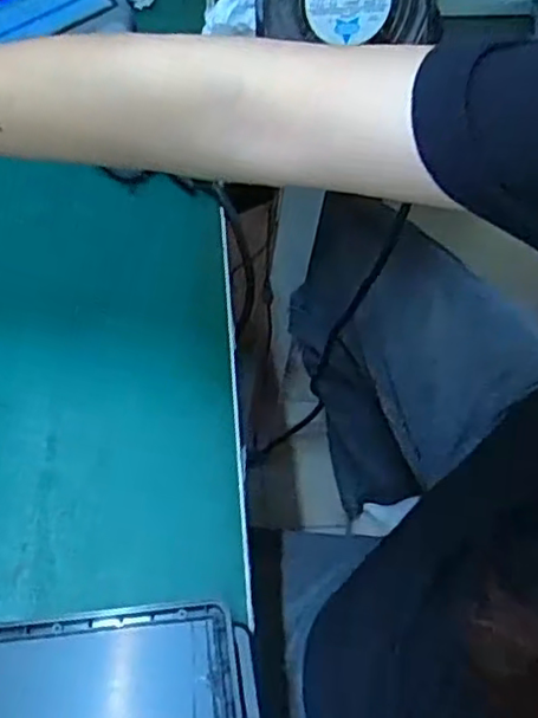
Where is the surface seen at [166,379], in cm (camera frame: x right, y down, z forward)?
(-6.4, 1.2, 43.7)

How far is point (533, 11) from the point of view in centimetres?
58.9

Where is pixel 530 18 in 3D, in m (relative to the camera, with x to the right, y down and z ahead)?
(0.210, -0.277, 0.595)

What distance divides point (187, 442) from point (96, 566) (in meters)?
0.08

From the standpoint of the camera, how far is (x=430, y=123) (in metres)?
0.27

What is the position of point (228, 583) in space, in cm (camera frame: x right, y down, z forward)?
(-2.3, 11.9, 38.9)

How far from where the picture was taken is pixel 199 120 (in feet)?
1.01

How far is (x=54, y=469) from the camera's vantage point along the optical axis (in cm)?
40.5

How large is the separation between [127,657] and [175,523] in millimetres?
80

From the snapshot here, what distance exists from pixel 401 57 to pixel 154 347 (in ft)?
0.76

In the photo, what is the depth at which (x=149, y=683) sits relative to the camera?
1.103ft

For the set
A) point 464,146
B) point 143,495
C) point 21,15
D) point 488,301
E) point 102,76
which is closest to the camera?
point 464,146

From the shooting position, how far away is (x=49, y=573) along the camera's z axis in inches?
14.90

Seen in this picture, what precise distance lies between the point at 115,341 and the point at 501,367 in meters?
0.32

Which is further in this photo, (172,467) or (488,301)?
(488,301)

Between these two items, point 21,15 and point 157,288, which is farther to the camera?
point 21,15

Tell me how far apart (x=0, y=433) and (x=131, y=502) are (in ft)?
0.29

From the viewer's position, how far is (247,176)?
332 millimetres

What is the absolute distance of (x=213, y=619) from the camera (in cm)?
35.3

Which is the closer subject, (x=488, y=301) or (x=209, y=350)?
(x=209, y=350)

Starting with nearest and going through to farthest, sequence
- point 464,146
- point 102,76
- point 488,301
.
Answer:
point 464,146, point 102,76, point 488,301

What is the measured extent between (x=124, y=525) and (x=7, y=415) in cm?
9.7

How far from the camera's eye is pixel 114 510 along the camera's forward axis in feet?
1.31
